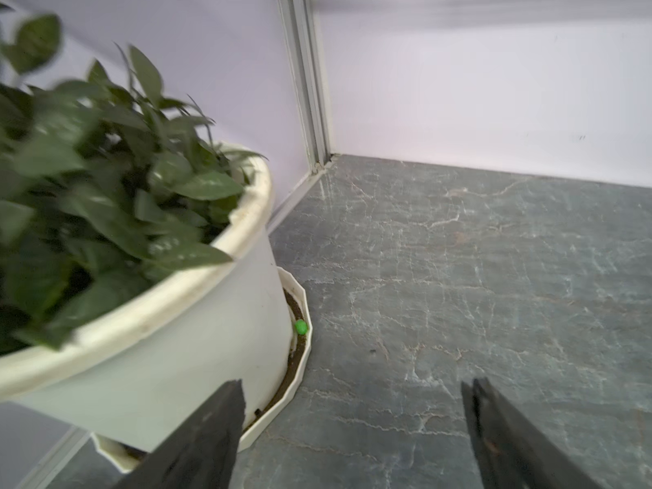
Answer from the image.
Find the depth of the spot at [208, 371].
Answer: ~14.5 cm
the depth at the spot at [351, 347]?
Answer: ~22.8 cm
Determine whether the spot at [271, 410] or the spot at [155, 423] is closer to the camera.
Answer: the spot at [155, 423]
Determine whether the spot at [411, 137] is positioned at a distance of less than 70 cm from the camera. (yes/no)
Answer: yes
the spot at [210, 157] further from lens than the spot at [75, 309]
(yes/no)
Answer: yes
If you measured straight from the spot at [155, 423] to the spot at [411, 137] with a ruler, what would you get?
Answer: ~45.9 cm
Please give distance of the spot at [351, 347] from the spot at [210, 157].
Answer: ~16.7 cm
